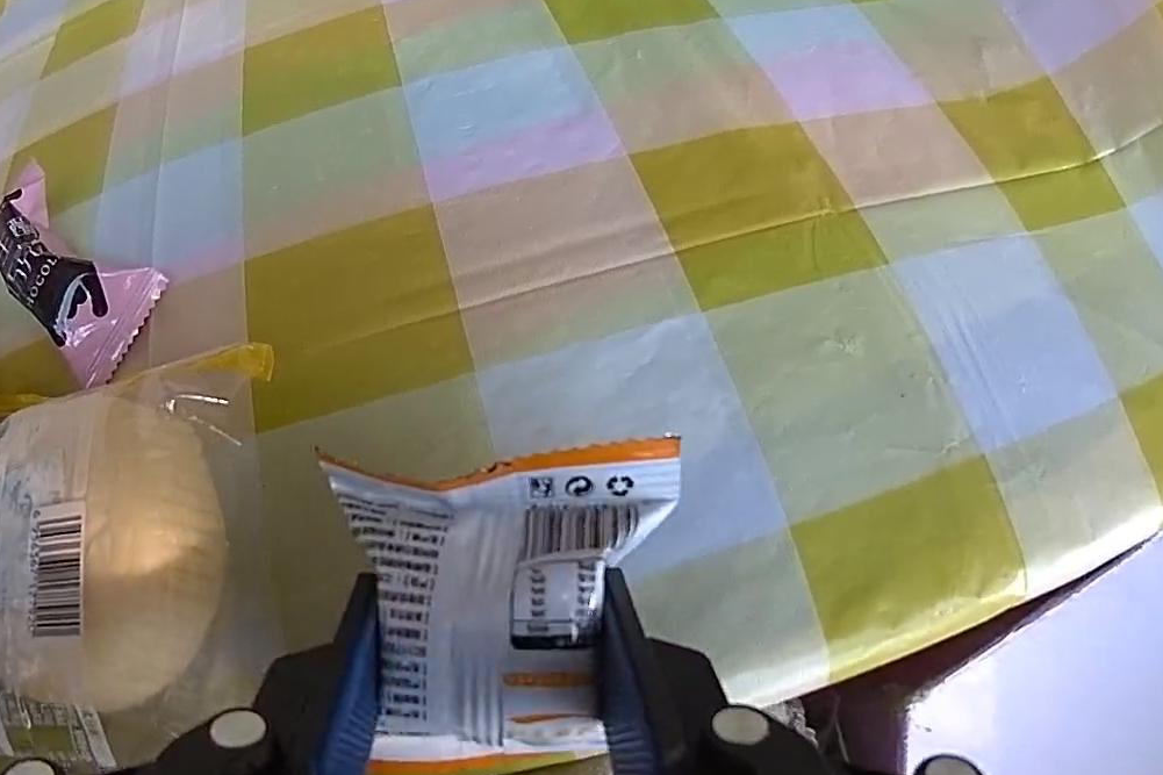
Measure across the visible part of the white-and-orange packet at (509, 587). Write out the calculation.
Physical size ≈ 4.9 cm
Edge pixels: (501, 463), (520, 750)
Size in the image = sqrt((520 - 501)^2 + (750 - 463)^2) = 288 px
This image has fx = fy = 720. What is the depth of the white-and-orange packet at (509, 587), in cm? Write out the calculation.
Distance = focal length * physical size / size in the image = 720 * 4.9 / 288 = 12.3 cm
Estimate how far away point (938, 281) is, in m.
0.162
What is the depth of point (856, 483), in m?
0.145
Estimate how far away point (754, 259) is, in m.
0.172
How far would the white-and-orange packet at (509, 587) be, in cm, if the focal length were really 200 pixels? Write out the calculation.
Distance = focal length * physical size / size in the image = 200 * 4.9 / 288 = 3.4 cm
